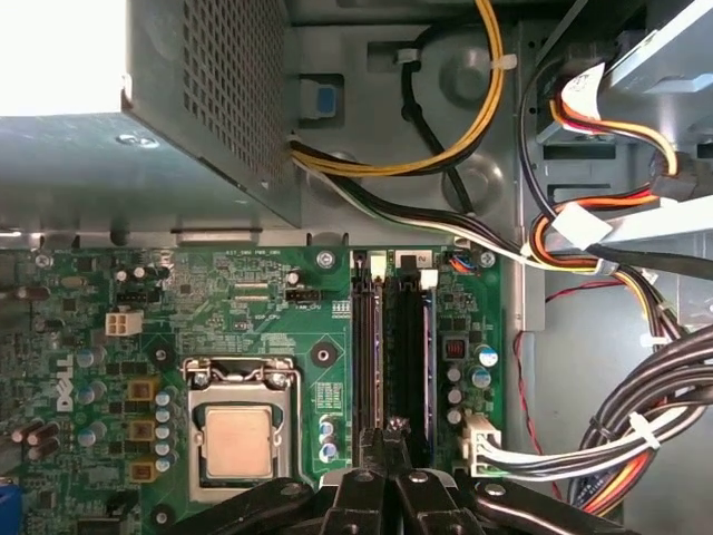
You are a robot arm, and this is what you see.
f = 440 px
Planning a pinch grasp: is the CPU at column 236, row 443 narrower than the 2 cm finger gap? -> no
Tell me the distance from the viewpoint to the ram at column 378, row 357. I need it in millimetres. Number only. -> 182
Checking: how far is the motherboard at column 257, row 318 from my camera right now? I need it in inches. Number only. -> 7.9
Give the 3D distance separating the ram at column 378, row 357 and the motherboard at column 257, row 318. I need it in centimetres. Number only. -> 5.9
